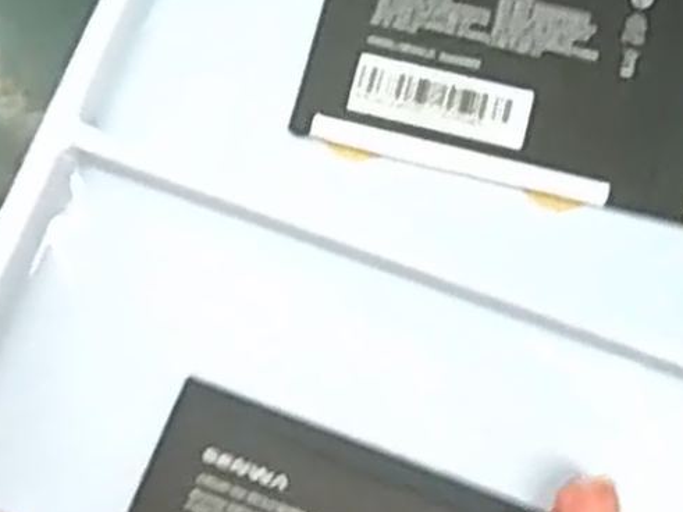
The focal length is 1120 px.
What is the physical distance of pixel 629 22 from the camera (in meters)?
0.270

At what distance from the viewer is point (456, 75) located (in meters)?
0.270

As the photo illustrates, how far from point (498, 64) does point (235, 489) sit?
4.63 inches

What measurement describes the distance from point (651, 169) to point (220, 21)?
0.114 meters

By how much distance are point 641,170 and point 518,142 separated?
0.030 metres

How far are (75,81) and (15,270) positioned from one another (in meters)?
0.046

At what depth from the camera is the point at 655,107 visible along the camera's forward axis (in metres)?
0.266

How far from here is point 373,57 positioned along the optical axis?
0.271 meters

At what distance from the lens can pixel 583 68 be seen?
269 millimetres

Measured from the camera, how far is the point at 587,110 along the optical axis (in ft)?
0.875

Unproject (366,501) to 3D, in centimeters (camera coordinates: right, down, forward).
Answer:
(0.6, 5.5, 25.2)

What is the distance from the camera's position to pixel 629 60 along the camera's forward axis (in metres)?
0.268

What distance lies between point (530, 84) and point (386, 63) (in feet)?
0.116

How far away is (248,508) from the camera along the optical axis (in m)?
0.252

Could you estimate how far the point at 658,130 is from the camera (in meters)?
0.265

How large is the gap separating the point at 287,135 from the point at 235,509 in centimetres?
8.8

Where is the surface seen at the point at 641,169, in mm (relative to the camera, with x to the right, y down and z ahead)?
(72, -21, 263)

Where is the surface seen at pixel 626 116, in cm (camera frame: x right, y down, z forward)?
(6.9, -3.4, 26.6)
